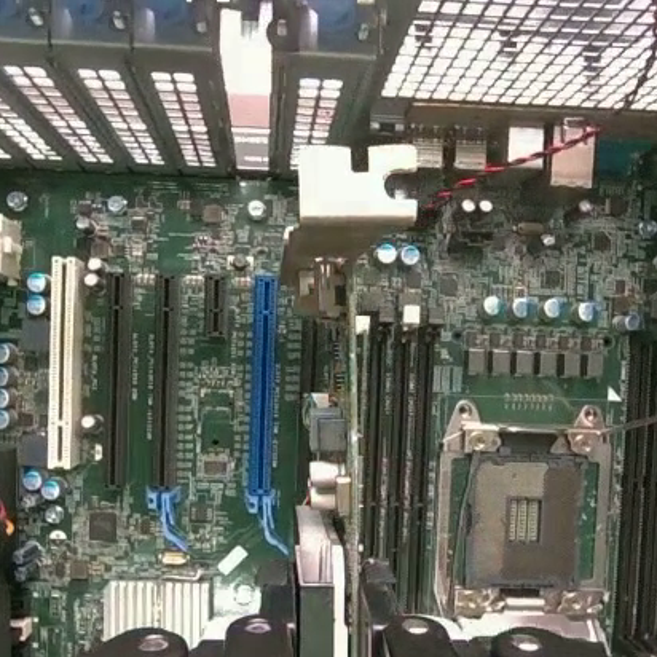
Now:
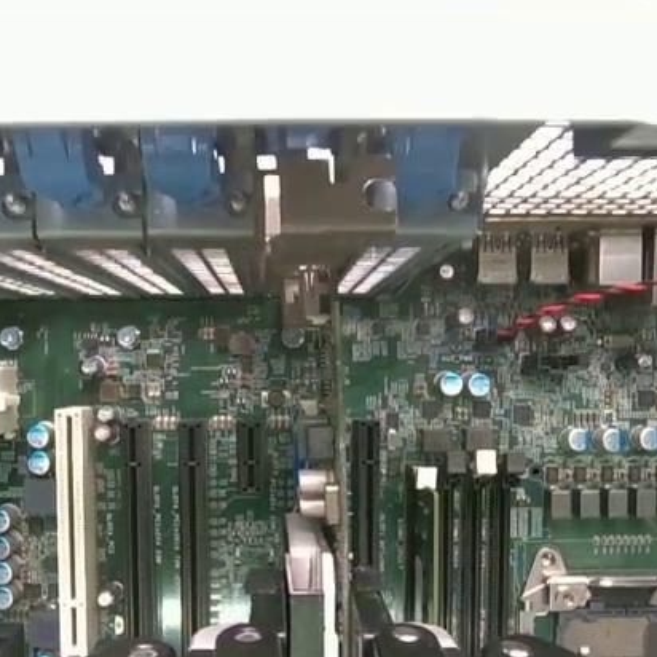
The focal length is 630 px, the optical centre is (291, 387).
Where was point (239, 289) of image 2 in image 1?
[211, 158]
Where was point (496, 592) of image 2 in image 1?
[420, 437]
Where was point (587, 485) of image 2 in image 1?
[500, 348]
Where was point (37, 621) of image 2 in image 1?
[28, 444]
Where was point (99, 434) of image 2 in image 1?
[89, 280]
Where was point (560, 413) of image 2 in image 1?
[479, 287]
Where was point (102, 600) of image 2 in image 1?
[85, 422]
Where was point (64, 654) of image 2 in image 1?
[50, 466]
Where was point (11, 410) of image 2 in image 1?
[15, 256]
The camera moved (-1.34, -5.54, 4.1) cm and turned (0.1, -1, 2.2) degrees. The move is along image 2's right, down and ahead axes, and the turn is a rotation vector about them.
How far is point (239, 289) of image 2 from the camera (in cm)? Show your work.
In image 1: (211, 158)
Lens distortion: small
With the camera's turn undone = (211, 158) rotated by (-0.1, 1, -2.2) degrees = (214, 163)
Shift in y = 163 − 289 = -126 px
Pixels from centre = 163 − 387 = -224 px
Depth = (focal length × move down − pixels from centre × move ahead) ÷ shift = (630 × (-5.54) − (-224) × 4.1) ÷ (-126) = (-3490.2 − (-918.4)) ÷ (-126) = -2571.8 ÷ (-126) = 20.4 cm
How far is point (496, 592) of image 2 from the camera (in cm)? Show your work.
In image 1: (420, 437)
Lens distortion: small
With the camera's turn undone = (420, 437) rotated by (-0.1, 1, -2.2) degrees = (433, 433)
Shift in y = 433 − 592 = -159 px
Pixels from centre = 433 − 387 = 46 px
Depth = (focal length × move down − pixels from centre × move ahead) ÷ shift = (630 × (-5.54) − 46 × 4.1) ÷ (-159) = (-3490.2 − 188.6) ÷ (-159) = -3678.8 ÷ (-159) = 23.1 cm
